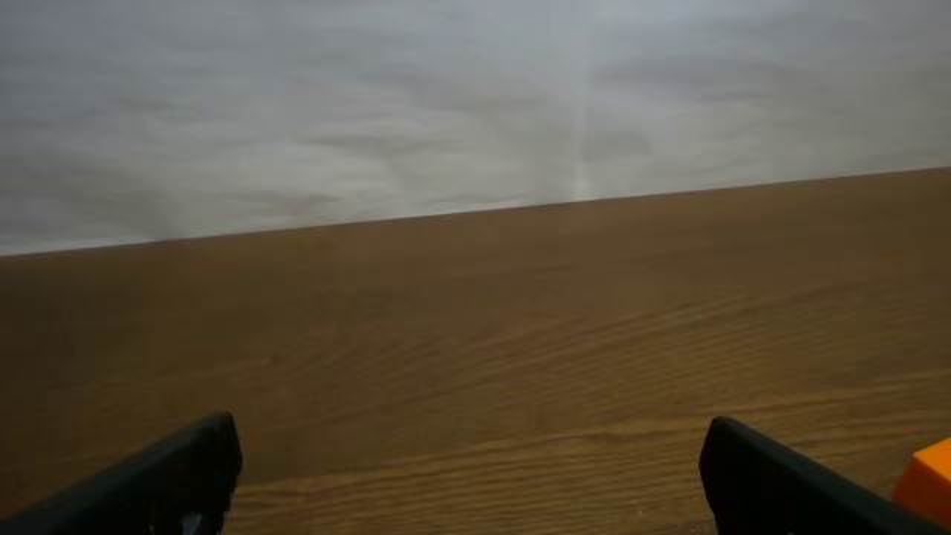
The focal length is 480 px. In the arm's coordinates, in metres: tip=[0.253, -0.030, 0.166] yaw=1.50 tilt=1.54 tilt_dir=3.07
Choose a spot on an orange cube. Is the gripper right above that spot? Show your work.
Orange cube: at (927, 476)
Going straight down, the gripper lands: below the picture
Gap right in the picture ≈ 0.194 m
Gap up in the picture ≈ 0.087 m
Picture right, in the arm's axes = (cos(yaw), sin(yaw)) = (cos(1.50), sin(1.50)) = (0.071, 0.997)
Picture up, in the arm's axes = (-sin(yaw), cos(yaw)) = (-0.997, 0.071)
Move = gap right · picture right + gap up · picture up = 0.194 · (0.071, 0.997) + 0.087 · (-0.997, 0.071) = (-0.073, 0.200) m
Goal = tip + move = (0.253, -0.030) + (-0.073, 0.200) = (0.180, 0.170) m
Distance to move = √((-0.073)² + 0.200²) = 0.213 m
Lined up (within 0.02 m)? 0.213 ≥ 0.02, so no
